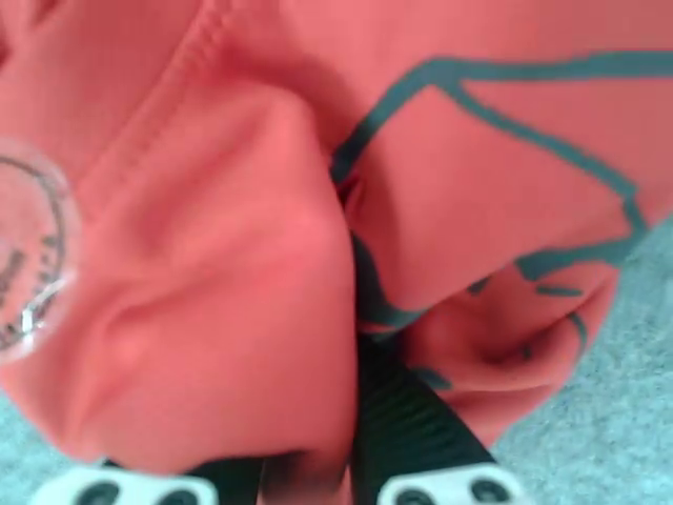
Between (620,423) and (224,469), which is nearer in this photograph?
(224,469)

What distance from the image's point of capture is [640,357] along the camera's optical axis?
0.430 ft

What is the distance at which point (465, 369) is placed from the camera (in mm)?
114

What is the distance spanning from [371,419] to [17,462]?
140mm

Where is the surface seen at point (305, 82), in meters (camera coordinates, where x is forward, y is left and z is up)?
(0.094, 0.008, 0.034)

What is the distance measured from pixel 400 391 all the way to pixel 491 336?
0.03m

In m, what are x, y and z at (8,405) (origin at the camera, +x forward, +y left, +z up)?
(0.147, 0.105, -0.048)

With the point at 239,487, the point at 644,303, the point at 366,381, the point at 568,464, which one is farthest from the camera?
the point at 568,464

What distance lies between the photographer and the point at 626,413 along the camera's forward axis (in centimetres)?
14.1

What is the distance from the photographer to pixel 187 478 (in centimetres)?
7.6

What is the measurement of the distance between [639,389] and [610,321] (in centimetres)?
2.8

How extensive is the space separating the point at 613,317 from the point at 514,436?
0.05 m

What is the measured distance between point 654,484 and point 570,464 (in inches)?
1.21

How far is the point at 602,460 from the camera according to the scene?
14.9cm

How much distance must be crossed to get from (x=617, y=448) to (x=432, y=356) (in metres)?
0.08

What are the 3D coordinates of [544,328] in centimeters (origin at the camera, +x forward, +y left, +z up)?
(11.2, -4.6, -1.8)

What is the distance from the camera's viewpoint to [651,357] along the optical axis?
131mm

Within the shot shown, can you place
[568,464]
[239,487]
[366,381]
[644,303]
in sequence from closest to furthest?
[239,487] < [366,381] < [644,303] < [568,464]

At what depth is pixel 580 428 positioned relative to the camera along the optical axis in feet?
0.47

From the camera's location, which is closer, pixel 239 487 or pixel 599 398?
pixel 239 487

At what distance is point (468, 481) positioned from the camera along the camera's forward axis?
0.07 m

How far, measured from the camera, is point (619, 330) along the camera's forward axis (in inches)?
5.02

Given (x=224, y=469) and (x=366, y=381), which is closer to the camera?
(x=224, y=469)
